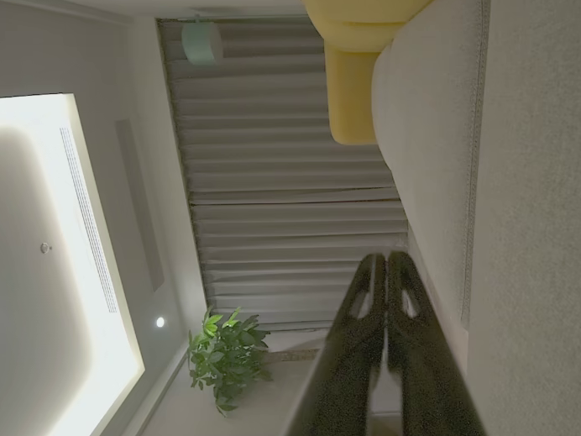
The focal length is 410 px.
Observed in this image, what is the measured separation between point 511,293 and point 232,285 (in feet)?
13.589

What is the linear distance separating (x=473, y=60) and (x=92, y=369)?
333.7 cm

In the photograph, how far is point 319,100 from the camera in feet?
11.832

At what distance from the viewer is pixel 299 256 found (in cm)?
408.9

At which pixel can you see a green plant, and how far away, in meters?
(227, 354), 3.501 meters

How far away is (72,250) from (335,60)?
2.114 meters

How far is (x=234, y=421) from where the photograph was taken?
10.824 ft

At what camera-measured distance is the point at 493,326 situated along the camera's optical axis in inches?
11.93

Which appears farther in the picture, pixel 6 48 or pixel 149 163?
pixel 149 163

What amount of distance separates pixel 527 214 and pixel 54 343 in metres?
3.165

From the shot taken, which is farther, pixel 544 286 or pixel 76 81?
pixel 76 81

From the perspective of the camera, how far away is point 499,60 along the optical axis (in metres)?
0.299

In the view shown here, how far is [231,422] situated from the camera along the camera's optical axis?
3288mm

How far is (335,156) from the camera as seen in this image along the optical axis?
12.238ft

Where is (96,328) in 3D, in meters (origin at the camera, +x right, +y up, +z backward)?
(-1.329, -0.783, -3.211)

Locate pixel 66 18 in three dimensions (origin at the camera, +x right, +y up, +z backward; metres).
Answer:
(-1.432, 1.303, -3.067)

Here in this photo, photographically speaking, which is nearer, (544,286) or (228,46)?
(544,286)

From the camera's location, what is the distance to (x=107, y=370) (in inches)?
129.66
